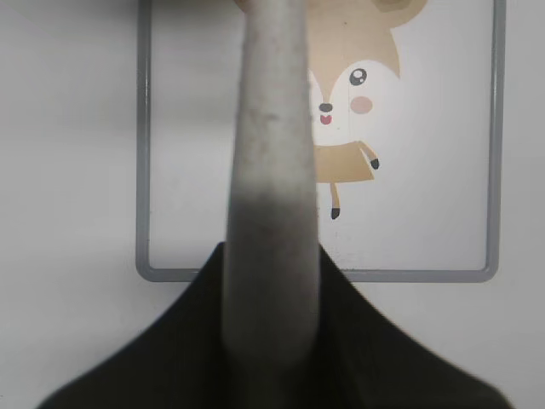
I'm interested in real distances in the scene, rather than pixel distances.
Any idea how far pixel column 93, row 331 is from pixel column 119, row 115?
About 136 mm
distance from camera to pixel column 517, row 331?
About 271 mm
Tell me whether pixel column 309, row 328 is closer to the camera than pixel column 158, row 61. (yes/no)
Yes
How far does the camera sit from pixel column 119, row 115?
About 259 mm
